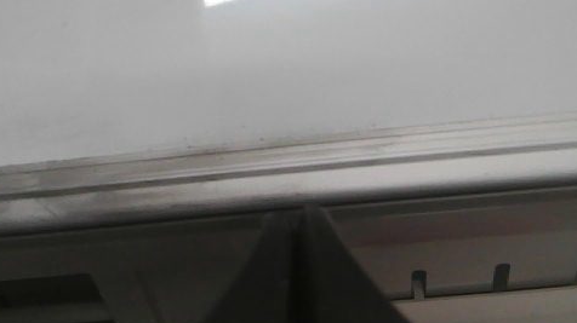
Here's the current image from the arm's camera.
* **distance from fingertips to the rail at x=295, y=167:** 6.3 cm
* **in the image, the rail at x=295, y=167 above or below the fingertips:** above
